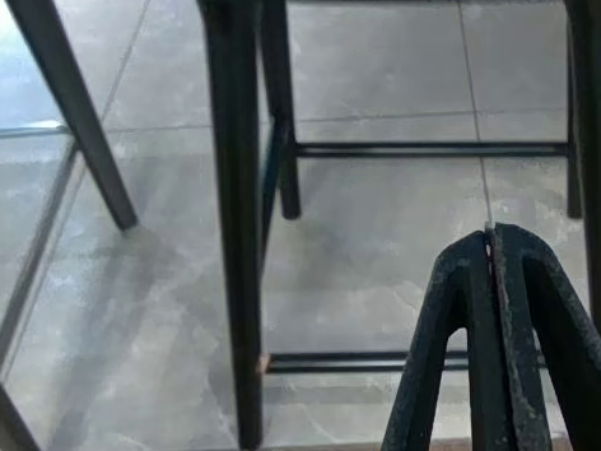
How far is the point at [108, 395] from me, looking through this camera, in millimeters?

1002mm

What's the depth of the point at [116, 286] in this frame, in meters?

1.14m

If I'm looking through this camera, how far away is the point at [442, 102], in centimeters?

136cm

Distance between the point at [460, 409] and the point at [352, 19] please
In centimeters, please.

90cm

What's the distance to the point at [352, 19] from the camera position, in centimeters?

158cm

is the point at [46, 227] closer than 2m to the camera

yep

